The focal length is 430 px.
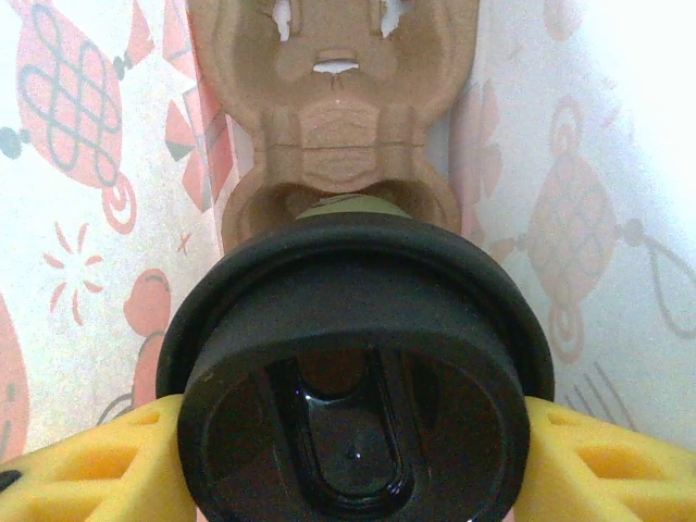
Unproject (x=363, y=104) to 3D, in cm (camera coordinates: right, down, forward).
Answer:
(0.6, -6.5, 17.3)

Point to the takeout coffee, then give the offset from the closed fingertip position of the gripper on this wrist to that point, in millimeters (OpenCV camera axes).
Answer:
[348,370], offset (-2, -15, -13)

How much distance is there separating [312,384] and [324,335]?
0.82 inches

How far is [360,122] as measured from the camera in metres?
0.174

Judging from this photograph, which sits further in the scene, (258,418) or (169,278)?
(169,278)

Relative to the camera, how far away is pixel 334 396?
82 millimetres

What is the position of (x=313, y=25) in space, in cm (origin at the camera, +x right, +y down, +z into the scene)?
(-1.6, -10.8, 19.0)

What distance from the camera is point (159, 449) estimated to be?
0.072 metres

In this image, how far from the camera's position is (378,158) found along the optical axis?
17.9 cm

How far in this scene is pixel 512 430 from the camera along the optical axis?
74mm

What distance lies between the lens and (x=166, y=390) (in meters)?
0.090

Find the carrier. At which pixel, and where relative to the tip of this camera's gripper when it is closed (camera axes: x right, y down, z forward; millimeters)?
[332, 109], offset (-8, -98, 79)

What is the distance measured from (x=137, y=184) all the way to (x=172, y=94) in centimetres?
4.0

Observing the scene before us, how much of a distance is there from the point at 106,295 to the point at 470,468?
0.091 m

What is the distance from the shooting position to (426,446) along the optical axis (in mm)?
81

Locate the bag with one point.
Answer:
[65,218]

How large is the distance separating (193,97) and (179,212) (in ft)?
0.148

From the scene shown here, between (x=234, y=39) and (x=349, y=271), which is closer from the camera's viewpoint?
(x=349, y=271)

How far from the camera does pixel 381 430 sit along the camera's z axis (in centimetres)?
8.3
